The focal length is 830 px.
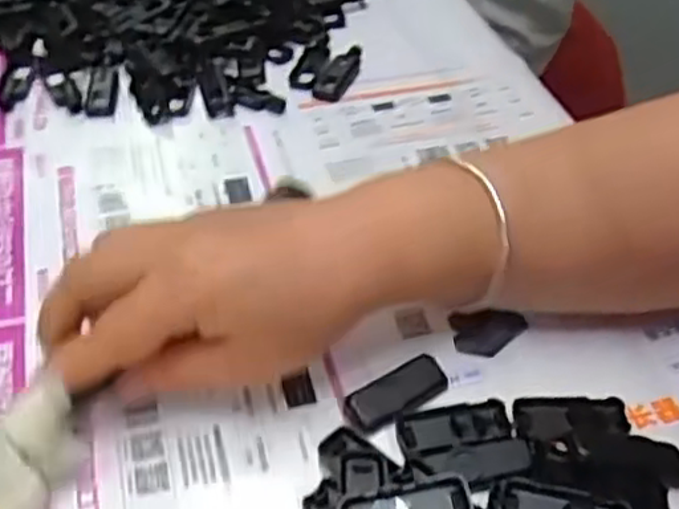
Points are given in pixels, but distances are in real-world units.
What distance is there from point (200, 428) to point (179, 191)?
15.6 cm

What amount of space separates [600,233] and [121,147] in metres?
0.267

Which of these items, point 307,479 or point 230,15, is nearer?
point 307,479

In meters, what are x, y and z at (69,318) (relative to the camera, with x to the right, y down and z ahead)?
(-0.107, 0.025, 0.333)

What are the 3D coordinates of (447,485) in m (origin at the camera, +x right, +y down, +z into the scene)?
(0.039, 0.083, 0.302)

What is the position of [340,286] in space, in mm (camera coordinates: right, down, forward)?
(0, 12, 325)

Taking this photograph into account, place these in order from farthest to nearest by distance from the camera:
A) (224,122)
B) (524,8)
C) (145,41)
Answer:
(524,8) → (145,41) → (224,122)

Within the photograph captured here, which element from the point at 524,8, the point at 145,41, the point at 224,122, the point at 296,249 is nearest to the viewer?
the point at 296,249

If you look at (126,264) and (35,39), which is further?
(35,39)

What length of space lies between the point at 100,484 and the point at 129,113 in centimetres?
25.3

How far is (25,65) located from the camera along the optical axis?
1.745 ft

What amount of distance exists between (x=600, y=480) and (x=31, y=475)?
20.9cm

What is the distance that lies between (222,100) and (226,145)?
4.4 cm

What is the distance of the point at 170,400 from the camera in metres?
0.341

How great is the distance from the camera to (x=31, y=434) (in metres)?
0.302

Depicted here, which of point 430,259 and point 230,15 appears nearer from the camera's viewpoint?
point 430,259

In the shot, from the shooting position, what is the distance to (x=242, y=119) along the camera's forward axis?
496 millimetres

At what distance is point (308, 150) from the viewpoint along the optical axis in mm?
476

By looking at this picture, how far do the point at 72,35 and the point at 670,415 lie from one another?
0.425 meters

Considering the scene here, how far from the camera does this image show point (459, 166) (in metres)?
0.355

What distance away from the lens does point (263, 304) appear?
315mm

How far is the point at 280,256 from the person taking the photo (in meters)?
0.313

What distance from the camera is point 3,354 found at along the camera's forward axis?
0.366 meters
